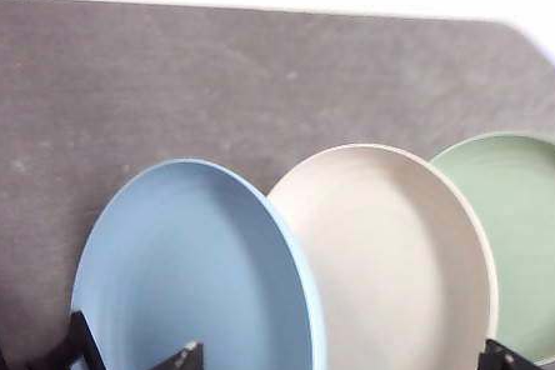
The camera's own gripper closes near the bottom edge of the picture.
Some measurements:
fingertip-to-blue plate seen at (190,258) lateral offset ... Left: 8.7 cm
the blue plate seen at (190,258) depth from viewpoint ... 32.5 cm
